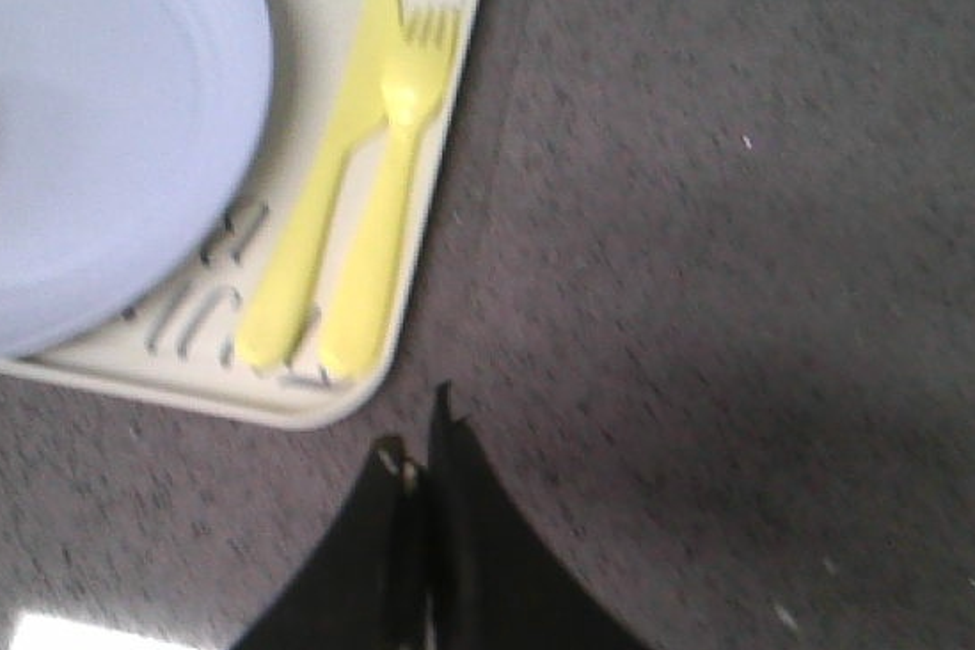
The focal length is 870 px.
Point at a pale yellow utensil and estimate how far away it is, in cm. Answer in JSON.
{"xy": [420, 66], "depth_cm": 33.7}
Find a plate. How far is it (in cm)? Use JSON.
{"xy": [77, 6], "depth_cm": 37.0}
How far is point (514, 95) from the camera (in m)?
0.34
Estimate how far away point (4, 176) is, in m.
0.35
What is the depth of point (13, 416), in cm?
32.3
